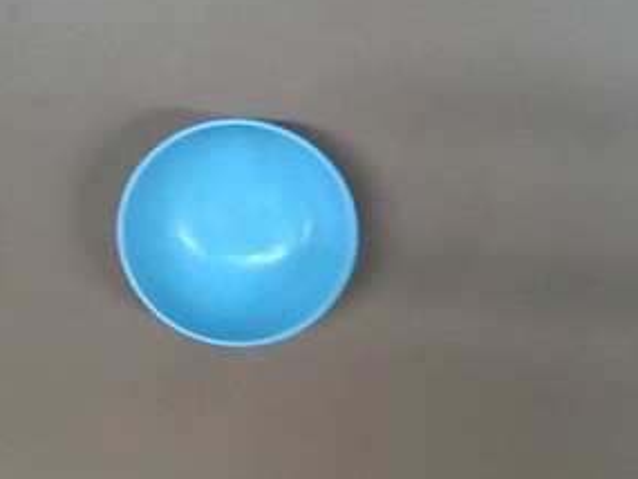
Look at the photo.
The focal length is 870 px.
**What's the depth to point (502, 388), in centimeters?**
58.1

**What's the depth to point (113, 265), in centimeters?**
55.1

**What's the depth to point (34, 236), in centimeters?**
54.3

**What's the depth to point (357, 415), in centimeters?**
58.5

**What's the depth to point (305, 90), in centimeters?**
52.2

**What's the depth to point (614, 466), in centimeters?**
59.9

